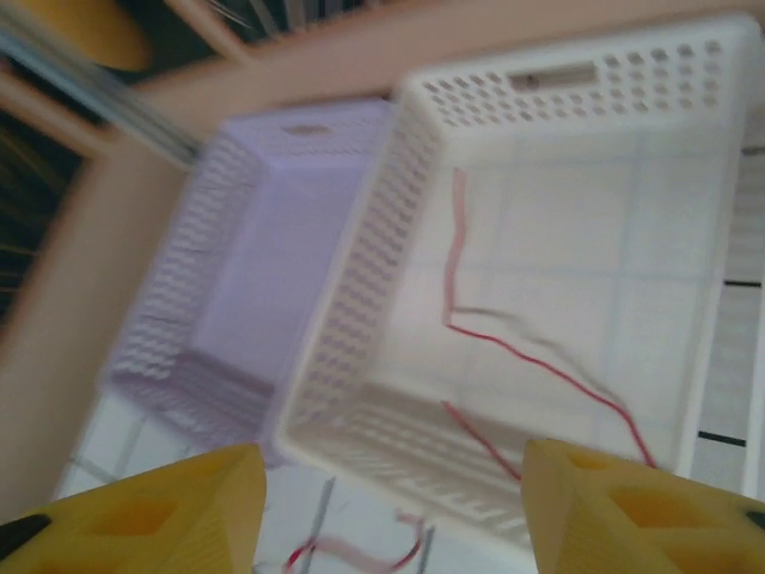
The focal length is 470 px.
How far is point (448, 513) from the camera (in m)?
0.269
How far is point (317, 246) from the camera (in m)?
0.514
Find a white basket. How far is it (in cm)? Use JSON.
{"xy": [595, 146], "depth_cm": 38.5}
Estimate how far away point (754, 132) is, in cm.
32.1
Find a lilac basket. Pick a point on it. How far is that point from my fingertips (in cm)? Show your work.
Where the fingertips would meet: pixel (392, 466), depth ~ 9.3 cm
Lilac basket: pixel (206, 352), depth ~ 54.6 cm
Ahead = object depth - fingertip depth = 54.6 - 9.3 = 45.3 cm
Right of the fingertips ~ -20.6 cm
Down from the fingertips ~ 3.5 cm
Total distance = sqrt(ahead**2 + right**2 + down**2) = sqrt(45.3**2 + (-20.6)**2 + 3.5**2) = 49.9 cm
